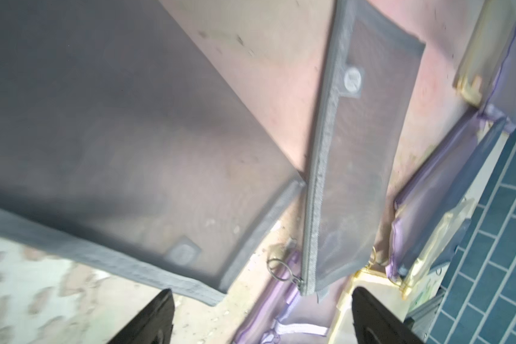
Taken left-right from the claw, the smaller grey pouch at (361, 147) is located 9.8 centimetres right.
The along-axis distance from the fingertips to the smaller grey pouch at (361, 147) works out to 12.9 centimetres.
The vertical component of the smaller grey pouch at (361, 147)'s offset from the gripper axis, in the wrist image, is 1.8 centimetres up.
